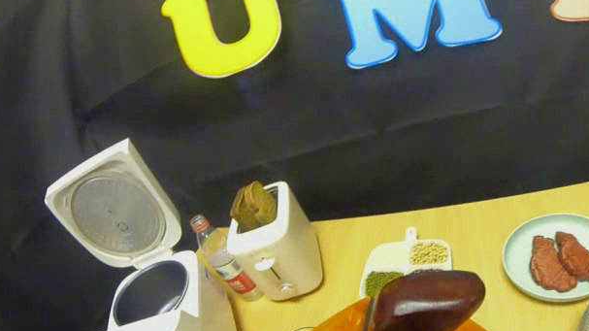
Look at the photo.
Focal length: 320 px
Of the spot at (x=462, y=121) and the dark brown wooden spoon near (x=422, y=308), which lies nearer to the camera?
The dark brown wooden spoon near (x=422, y=308)
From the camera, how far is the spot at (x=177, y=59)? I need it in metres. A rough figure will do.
0.69 metres
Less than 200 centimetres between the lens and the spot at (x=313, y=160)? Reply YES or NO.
YES
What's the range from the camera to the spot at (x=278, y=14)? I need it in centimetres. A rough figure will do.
59 centimetres
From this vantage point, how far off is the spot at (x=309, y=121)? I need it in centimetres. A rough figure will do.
69 centimetres
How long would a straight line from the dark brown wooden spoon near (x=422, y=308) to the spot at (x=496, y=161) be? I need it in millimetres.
674 millimetres
